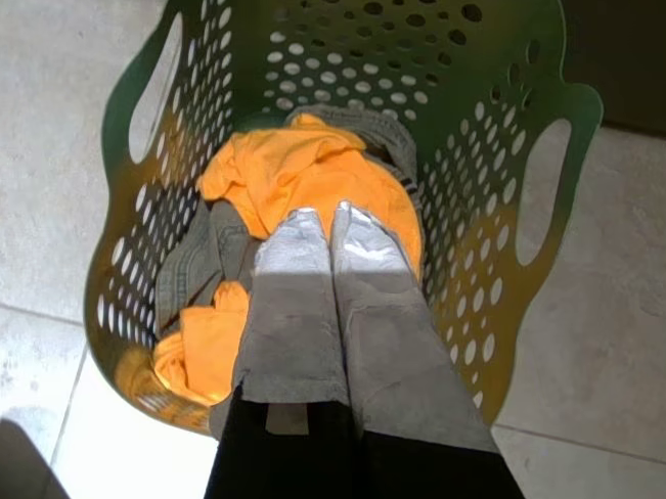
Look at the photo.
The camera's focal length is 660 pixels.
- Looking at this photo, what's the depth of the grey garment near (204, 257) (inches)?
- It's about 24.1 in away.
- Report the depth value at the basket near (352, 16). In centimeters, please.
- It's roughly 63.2 cm from the lens.
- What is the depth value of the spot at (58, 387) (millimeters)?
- The spot at (58, 387) sits about 672 mm away.
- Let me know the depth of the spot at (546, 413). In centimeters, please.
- Approximately 75.6 cm.
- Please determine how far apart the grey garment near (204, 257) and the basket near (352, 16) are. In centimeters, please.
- Approximately 26.8 cm.
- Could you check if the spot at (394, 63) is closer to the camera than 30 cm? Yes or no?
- No
